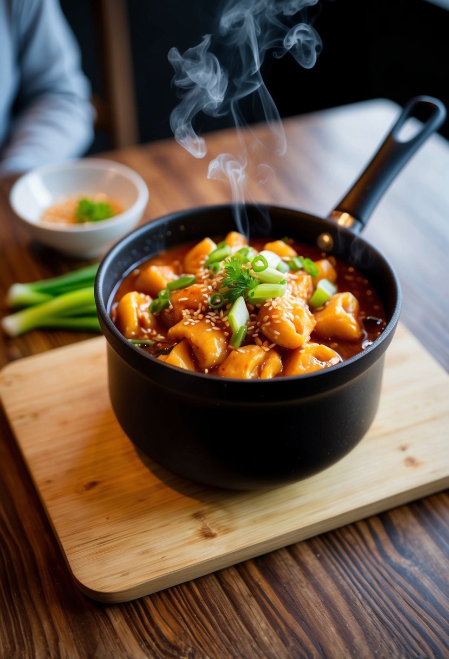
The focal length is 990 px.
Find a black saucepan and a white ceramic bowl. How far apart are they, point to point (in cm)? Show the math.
Black saucepan: pixel (258, 407), depth ≈ 55.2 cm
White ceramic bowl: pixel (72, 186), depth ≈ 92.2 cm
Offset in the image plane ≈ 23.8 cm
Depth offset = 92.2 - 55.2 = 37.0 cm
Straight-line distance = √(offset in the image plane² + depth offset²) = √(23.8² + 37.0²) = 44.0 cm
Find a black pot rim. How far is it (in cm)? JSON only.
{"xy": [210, 378], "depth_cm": 54.2}
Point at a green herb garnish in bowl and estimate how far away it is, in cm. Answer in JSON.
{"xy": [92, 211], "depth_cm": 87.0}
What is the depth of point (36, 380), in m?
0.711
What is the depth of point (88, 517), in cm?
61.4
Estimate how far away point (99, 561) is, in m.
0.589
